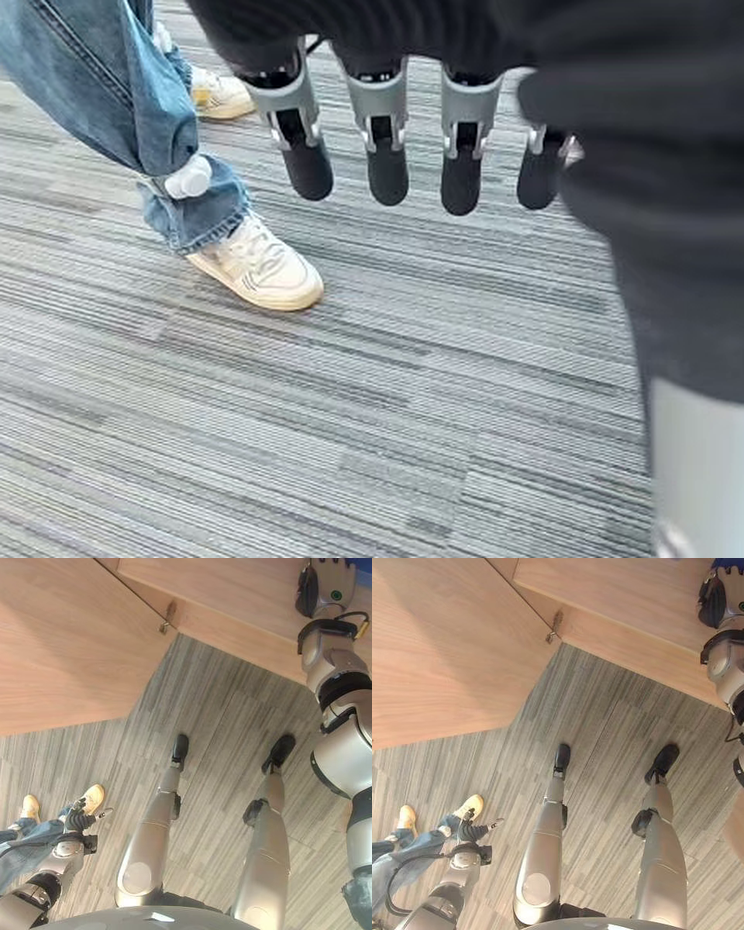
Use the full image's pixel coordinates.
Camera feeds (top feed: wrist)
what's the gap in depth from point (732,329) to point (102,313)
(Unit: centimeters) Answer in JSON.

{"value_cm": 66}

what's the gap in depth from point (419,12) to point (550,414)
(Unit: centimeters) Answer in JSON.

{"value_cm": 45}

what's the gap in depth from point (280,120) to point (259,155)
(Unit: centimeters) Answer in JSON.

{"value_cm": 73}

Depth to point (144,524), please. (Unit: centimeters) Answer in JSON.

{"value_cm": 53}

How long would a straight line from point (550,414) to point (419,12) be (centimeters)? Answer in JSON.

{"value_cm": 52}

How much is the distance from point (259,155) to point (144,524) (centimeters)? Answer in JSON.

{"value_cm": 58}

